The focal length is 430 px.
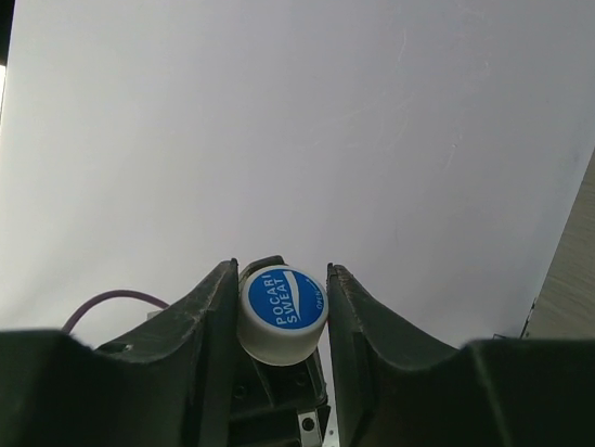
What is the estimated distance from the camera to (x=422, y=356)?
0.234 ft

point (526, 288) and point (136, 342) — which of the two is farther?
point (526, 288)

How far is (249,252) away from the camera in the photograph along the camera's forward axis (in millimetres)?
736

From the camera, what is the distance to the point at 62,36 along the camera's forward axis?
68.4 centimetres

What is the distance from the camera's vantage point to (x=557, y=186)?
2.238 ft

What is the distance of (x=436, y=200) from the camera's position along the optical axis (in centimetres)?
69.9

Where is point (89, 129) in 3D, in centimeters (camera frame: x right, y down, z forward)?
(-35.3, -15.9, 71.1)

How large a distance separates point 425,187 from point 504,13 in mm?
285

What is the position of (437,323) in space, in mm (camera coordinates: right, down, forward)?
(243, 174, 738)

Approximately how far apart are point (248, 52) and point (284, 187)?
22.2 centimetres

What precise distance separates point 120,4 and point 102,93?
144mm

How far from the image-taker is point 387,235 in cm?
71.6

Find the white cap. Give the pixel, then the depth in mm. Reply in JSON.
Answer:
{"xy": [284, 311], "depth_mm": 132}

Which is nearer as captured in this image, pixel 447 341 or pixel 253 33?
pixel 253 33

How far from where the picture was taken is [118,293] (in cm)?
75.2

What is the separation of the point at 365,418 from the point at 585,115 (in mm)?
758

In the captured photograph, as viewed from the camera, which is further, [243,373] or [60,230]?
[60,230]

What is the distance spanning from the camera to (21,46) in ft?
2.27
